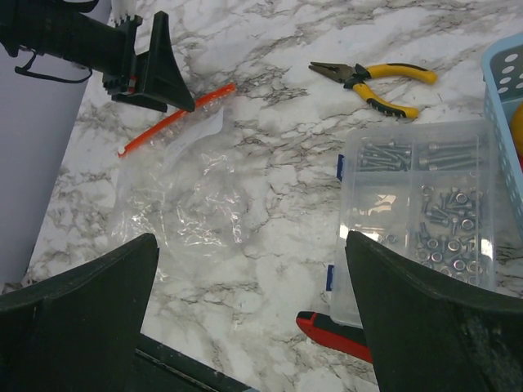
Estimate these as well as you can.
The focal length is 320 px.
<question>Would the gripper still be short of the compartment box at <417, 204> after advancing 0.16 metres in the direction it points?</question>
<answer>No.</answer>
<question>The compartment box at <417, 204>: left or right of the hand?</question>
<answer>Right.</answer>
